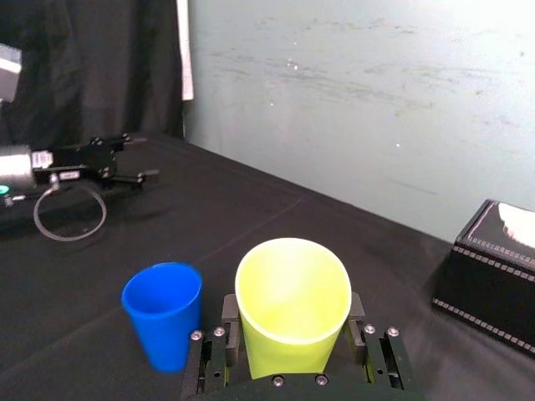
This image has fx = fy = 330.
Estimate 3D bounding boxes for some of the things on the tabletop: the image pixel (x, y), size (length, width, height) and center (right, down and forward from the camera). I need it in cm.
- blue cup: [162, 302], [6.3, 6.3, 8.2], [-8.9, 10.9, 29.3] cm

